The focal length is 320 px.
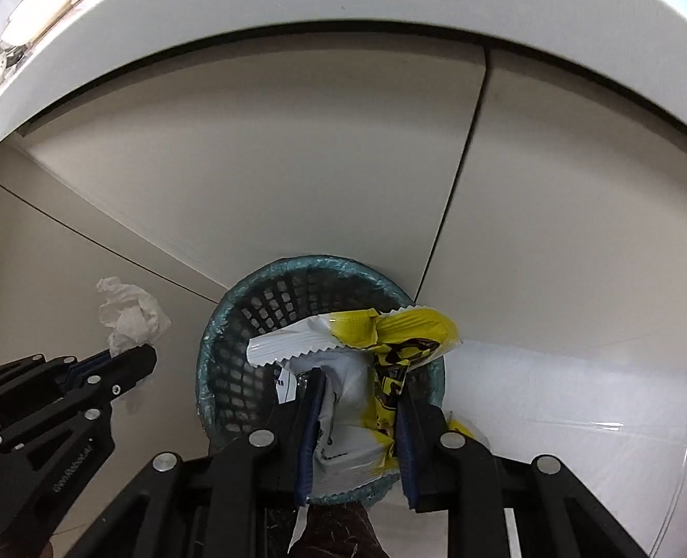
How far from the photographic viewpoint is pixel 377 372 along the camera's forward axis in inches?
4.26

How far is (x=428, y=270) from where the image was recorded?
0.320 meters

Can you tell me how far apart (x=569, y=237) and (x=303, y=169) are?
0.183 m

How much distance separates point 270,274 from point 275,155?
7.51 inches

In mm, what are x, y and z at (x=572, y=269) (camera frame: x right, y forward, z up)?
(188, 215, 11)

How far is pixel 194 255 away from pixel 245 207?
0.921 feet

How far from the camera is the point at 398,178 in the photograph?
0.183 m

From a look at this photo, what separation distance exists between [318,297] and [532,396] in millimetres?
673

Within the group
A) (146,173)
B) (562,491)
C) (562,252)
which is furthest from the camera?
(146,173)

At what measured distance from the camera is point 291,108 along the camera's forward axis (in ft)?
0.465

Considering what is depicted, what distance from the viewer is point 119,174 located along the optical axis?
0.238 metres

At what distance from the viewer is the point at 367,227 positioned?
262 millimetres

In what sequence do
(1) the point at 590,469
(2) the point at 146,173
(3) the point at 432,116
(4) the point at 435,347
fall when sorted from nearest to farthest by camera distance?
(4) the point at 435,347 → (3) the point at 432,116 → (2) the point at 146,173 → (1) the point at 590,469

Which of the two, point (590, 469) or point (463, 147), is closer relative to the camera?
point (463, 147)

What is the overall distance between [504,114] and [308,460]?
0.145 m

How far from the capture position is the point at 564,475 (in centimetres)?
5.2

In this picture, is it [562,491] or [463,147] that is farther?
[463,147]

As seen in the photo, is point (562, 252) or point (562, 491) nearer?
point (562, 491)

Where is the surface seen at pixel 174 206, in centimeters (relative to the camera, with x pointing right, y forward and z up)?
(-17.9, 30.0, 7.9)

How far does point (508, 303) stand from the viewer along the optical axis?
34.8 cm

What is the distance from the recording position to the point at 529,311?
1.157 feet

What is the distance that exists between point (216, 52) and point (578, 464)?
1101 millimetres

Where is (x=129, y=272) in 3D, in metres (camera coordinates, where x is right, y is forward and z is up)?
(-0.343, 0.432, 0.016)
